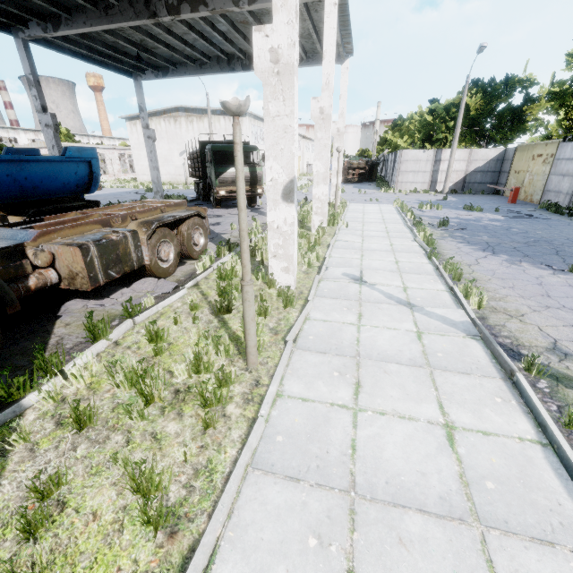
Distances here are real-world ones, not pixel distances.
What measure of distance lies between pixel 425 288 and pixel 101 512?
22.0ft

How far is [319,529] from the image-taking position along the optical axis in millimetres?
2318

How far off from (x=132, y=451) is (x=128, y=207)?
6.55 metres

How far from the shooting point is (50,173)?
30.0 ft

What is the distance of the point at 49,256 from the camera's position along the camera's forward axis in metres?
4.86

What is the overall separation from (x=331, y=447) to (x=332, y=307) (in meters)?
3.16

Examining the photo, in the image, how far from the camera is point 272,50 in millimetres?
4988

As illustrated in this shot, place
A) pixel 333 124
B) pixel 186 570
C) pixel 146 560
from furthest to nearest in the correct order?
pixel 333 124
pixel 146 560
pixel 186 570

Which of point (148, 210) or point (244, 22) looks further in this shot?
point (244, 22)

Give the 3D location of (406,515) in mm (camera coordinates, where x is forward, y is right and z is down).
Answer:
(2408, 1012, 1923)

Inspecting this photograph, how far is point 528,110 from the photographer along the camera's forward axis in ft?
72.0

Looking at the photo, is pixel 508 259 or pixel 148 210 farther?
pixel 508 259

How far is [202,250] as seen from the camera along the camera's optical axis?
29.5 ft

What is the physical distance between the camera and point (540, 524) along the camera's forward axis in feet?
7.68

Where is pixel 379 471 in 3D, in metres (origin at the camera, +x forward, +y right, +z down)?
(2.75, 0.89, 1.77)

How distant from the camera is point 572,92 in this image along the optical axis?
22.2m

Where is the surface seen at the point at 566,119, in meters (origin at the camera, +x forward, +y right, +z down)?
(22.83, 22.29, -13.30)

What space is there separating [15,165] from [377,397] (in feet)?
36.4

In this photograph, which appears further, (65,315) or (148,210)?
(148,210)

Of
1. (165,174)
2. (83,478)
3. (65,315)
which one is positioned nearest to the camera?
(83,478)

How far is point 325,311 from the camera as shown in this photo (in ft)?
18.7

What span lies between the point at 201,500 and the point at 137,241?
5.06 m

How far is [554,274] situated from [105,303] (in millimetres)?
10923
